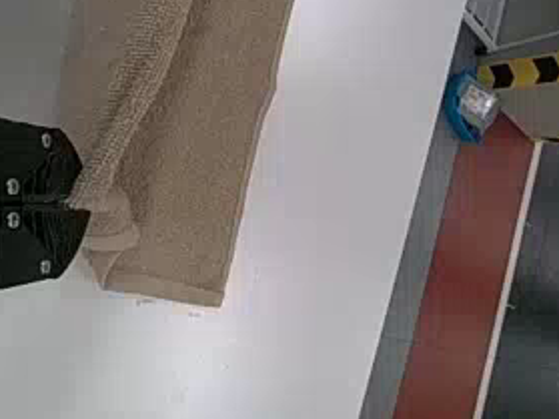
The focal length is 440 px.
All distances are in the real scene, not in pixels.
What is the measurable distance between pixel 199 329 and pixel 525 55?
2.252 m

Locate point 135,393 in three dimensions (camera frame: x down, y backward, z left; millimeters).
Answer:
(146, -335, 114)

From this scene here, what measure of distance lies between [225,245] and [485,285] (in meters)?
2.533

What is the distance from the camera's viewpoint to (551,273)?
3232 mm

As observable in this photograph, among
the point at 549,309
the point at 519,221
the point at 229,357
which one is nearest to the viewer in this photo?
the point at 229,357

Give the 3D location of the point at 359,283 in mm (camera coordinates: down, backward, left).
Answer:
(83, -503, -88)

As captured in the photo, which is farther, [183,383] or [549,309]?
[549,309]

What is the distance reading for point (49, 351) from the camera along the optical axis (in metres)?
0.288

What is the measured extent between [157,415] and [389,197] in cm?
34.1

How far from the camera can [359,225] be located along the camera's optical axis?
0.494m

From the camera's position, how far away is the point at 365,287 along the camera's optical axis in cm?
51.0

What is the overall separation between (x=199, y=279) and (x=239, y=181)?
0.090m

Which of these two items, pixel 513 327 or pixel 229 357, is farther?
pixel 513 327

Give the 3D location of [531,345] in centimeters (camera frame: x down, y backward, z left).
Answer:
(91.6, -311.3, -168.5)

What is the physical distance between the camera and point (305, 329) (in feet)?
1.487

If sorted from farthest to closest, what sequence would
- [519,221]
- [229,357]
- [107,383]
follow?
[519,221]
[229,357]
[107,383]

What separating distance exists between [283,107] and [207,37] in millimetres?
100

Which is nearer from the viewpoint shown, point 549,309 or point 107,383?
point 107,383

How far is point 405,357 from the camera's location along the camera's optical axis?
2.092m

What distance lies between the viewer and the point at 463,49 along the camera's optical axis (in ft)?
7.162

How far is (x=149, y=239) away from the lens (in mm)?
327

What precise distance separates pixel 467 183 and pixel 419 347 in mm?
863

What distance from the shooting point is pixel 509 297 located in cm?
280.1
